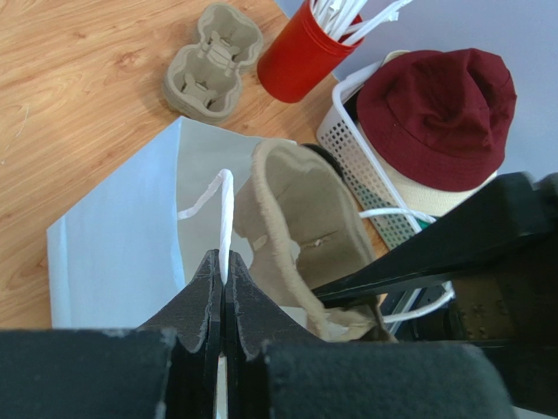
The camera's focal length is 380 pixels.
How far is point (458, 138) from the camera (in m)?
0.520
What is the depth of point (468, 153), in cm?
52.9
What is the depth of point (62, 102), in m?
0.501
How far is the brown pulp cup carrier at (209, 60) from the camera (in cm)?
53.8
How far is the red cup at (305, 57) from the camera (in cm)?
60.7
